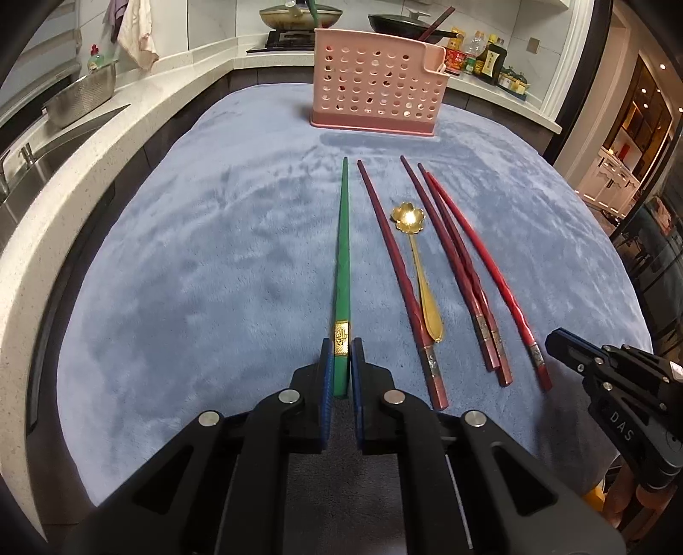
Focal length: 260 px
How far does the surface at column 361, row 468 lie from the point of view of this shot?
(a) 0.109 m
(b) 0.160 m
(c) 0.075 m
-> a
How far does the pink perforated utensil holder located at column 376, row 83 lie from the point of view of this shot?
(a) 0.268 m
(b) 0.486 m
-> a
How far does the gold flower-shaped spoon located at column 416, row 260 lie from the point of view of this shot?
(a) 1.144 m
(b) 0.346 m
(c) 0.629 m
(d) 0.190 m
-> d
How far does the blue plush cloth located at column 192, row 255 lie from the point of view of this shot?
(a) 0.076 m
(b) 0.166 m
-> b
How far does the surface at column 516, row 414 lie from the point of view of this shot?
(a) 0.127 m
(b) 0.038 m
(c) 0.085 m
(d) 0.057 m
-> a
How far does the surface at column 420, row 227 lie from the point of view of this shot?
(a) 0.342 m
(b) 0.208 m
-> b
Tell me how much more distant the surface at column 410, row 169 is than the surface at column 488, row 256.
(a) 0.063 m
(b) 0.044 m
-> a
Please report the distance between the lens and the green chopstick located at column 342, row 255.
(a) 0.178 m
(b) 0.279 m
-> a
